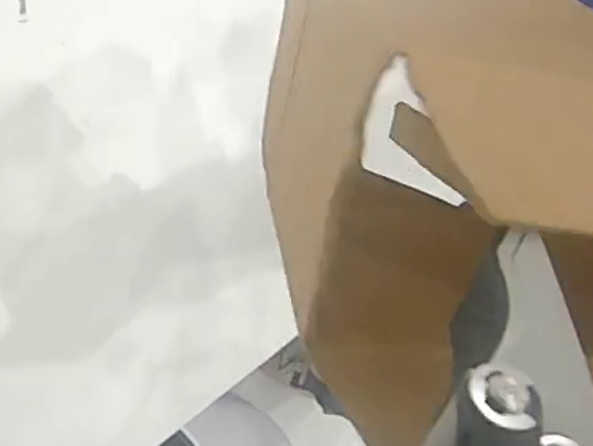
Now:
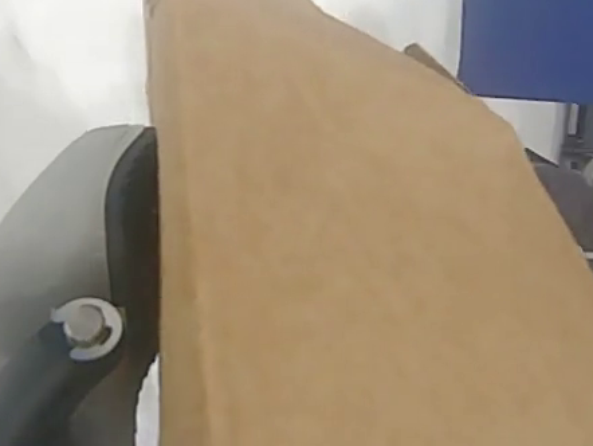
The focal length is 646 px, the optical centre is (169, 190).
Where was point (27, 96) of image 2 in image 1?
[105, 164]
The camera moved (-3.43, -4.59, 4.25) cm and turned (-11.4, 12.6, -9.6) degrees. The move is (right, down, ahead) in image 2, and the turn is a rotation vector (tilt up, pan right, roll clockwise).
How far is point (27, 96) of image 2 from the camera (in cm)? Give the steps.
In image 1: (105, 164)
Lens distortion: small
Corrected for the turn = (105, 164) rotated by (11.4, -12.6, 9.6) degrees = (-31, 4)
Shift in y = 4 - 96 = -92 px
Pixels from centre = 4 - 190 = -186 px
Depth = (focal length · move down - pixels from centre · move ahead) / shift = (646 · (-4.59) - (-186) · 4.25) / (-92) = (-2965.14 - (-790.5)) / (-92) = -2174.64 / (-92) = 23.6 cm
